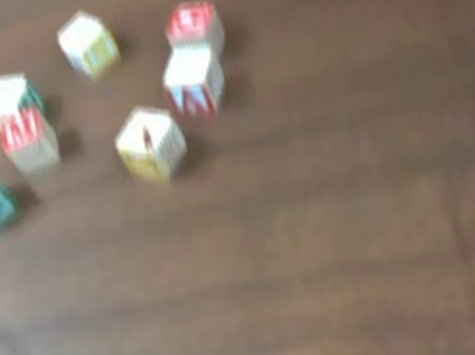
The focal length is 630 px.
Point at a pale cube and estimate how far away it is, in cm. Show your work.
Position in the image: (151, 137)
Edges: (134, 174), (169, 114)
Apparent span = √((169 - 134)² + (174 - 114)²) = 69 px
Actual span ≈ 4.6 cm
Depth = focal length × actual span / apparent span = 630 × 4.6 / 69 = 42.0 cm
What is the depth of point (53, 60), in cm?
53.2
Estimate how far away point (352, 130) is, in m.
0.38
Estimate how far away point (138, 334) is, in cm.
35.5
